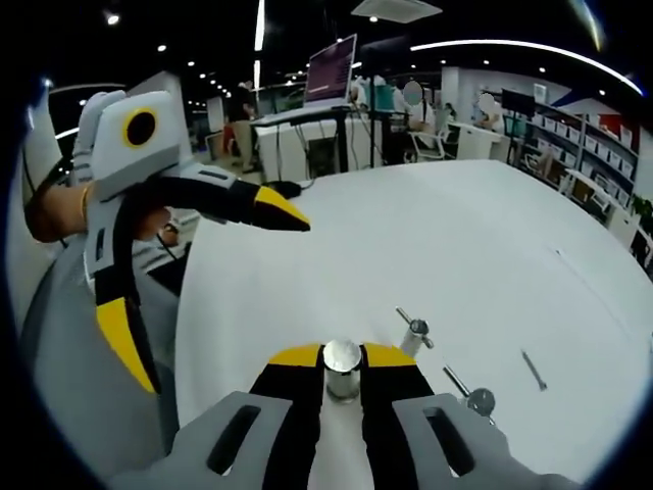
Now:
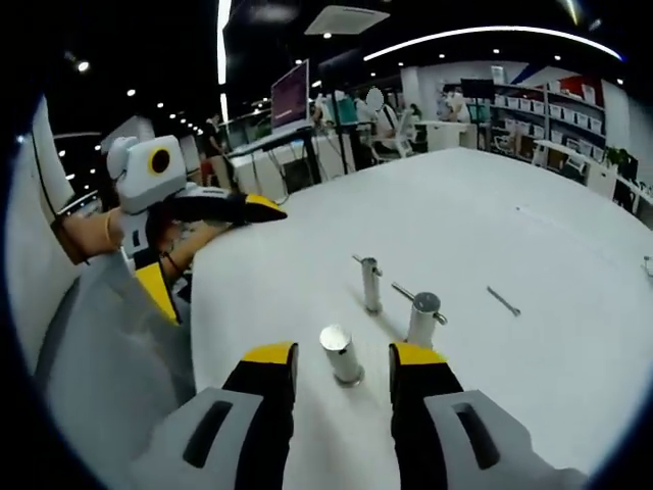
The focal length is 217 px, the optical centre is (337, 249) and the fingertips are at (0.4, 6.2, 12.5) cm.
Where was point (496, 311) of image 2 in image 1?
[527, 381]
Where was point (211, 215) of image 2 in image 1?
[208, 208]
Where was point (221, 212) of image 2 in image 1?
[222, 206]
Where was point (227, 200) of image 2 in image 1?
[229, 191]
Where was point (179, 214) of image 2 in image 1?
[165, 201]
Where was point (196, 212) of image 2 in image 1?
[189, 200]
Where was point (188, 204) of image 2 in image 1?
[178, 188]
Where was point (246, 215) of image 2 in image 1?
[253, 216]
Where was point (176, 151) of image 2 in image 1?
[168, 114]
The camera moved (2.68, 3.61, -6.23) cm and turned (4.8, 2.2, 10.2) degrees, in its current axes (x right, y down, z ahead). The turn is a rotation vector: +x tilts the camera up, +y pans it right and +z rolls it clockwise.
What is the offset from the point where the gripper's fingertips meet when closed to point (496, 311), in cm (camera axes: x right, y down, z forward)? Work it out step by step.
In image 1: (527, 381)
Lens distortion: too large to triangulate
Estimated depth ~ 16.9 cm
Right of the camera ~ 16.2 cm
Down from the camera ~ 6.3 cm
From the fingertips = (right, down, depth) - fingertips = (16.2, 6.3, 16.9) - (0.4, 6.2, 12.5) = (15.8, 0.1, 4.4) cm
Is that point where the fingertips would close? no
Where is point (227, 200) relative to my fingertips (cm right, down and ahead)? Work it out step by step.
In image 1: (229, 191)
Lens distortion: too large to triangulate
Estimated depth ~ 19.8 cm
Right of the camera ~ -11.3 cm
Down from the camera ~ -5.0 cm
From the fingertips = (right, down, depth) - fingertips = (-11.3, -5.0, 19.8) - (0.4, 6.2, 12.5) = (-11.7, -11.2, 7.3) cm
Is that point where the fingertips would close? no
